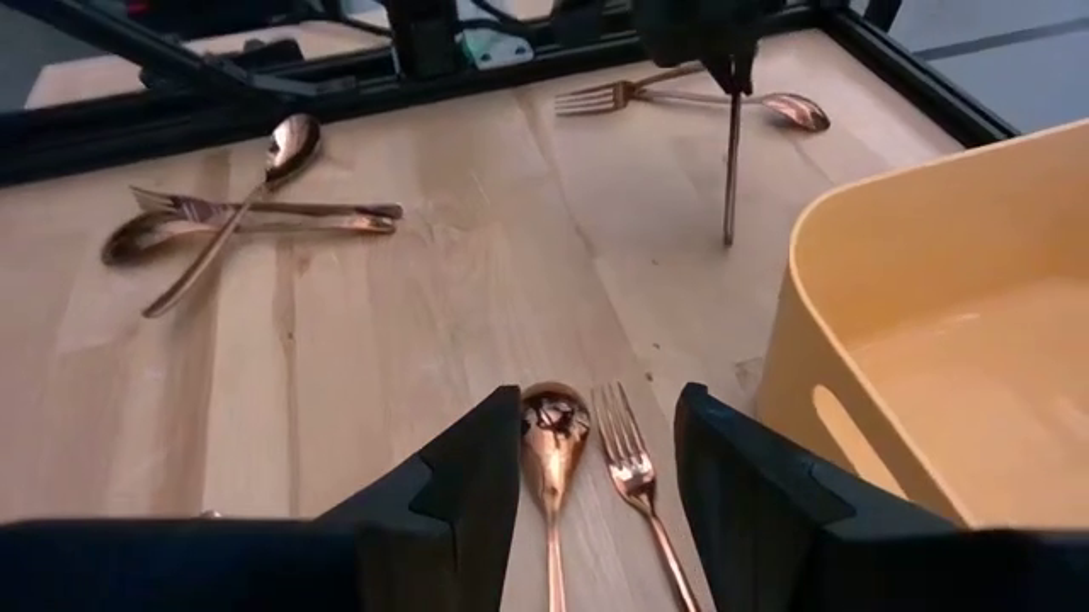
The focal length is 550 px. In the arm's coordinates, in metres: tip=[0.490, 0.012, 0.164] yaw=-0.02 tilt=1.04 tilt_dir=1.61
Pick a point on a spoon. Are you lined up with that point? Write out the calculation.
Spoon: at (553, 427)
Where the gripper would land if it went straight down: (608, 590)
Gap right in the image ≈ -0.024 m
Gap up in the image ≈ 0.076 m
Image right, in the arm's axes = (cos(yaw), sin(yaw)) = (cos(-0.02), sin(-0.02)) = (1.000, -0.020)
Image up, in the arm's axes = (-sin(yaw), cos(yaw)) = (0.020, 1.000)
Move = gap right · image right + gap up · image up = -0.024 · (1.000, -0.020) + 0.076 · (0.020, 1.000) = (-0.022, 0.076) m
New position = tip + move = (0.490, 0.012) + (-0.022, 0.076) = (0.468, 0.088) m
Distance to move = √((-0.022)² + 0.076²) = 0.079 m
Lined up (within 0.02 m)? 0.079 ≥ 0.02, so no
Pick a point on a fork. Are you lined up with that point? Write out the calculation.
Fork: at (625, 432)
Where the gripper would land if it went straight down: (608, 590)
Gap right in the image ≈ 0.014 m
Gap up in the image ≈ 0.074 m
Image right, in the arm's axes = (cos(yaw), sin(yaw)) = (cos(-0.02), sin(-0.02)) = (1.000, -0.020)
Image up, in the arm's axes = (-sin(yaw), cos(yaw)) = (0.020, 1.000)
Move = gap right · image right + gap up · image up = 0.014 · (1.000, -0.020) + 0.074 · (0.020, 1.000) = (0.015, 0.074) m
New position = tip + move = (0.490, 0.012) + (0.015, 0.074) = (0.505, 0.086) m
Distance to move = √(0.015² + 0.074²) = 0.076 m
Lined up (within 0.02 m)? 0.076 ≥ 0.02, so no
